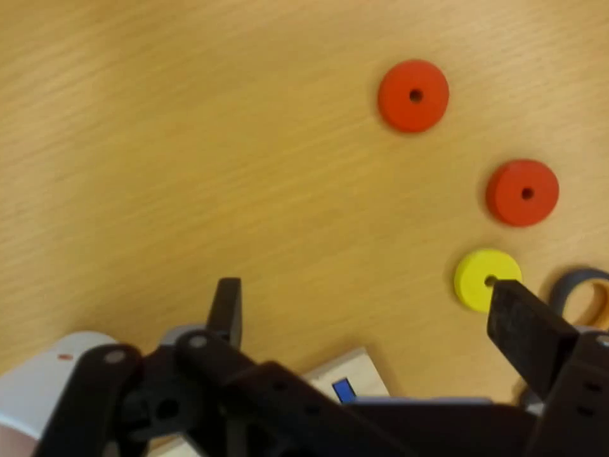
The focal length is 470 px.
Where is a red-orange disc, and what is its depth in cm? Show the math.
Position in the image: (414, 89)
Endpoints: (413, 60), (413, 131)
Span in pixels = 131 - 60 = 71 px
Real span ≈ 3.6 cm
Depth = focal length × real span / span in pixels = 470 × 3.6 / 71 = 23.8 cm
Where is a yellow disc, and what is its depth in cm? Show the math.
Position in the image: (488, 265)
Endpoints: (459, 300), (507, 254)
Span in pixels = √((507 - 459)² + (300 - 254)²) = 66 px
Real span ≈ 3.7 cm
Depth = focal length × real span / span in pixels = 470 × 3.7 / 66 = 26.3 cm
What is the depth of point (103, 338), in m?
0.27
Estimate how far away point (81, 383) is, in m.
0.10
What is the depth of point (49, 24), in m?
0.24
